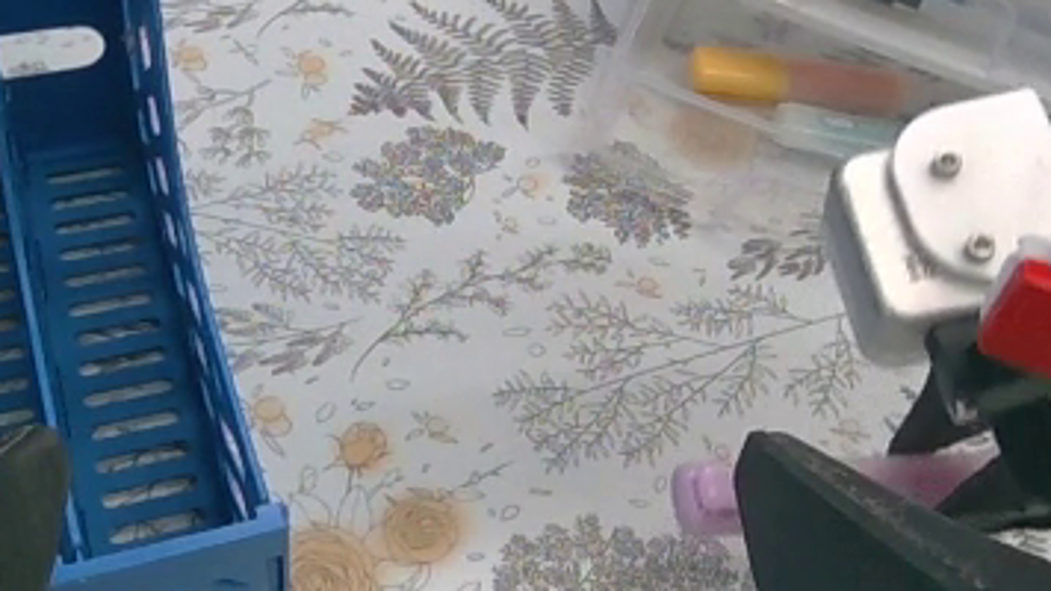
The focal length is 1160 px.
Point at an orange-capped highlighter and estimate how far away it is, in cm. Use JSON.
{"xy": [760, 78], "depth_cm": 54.1}
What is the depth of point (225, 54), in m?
0.555
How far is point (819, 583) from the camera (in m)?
0.123
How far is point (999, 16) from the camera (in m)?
0.481
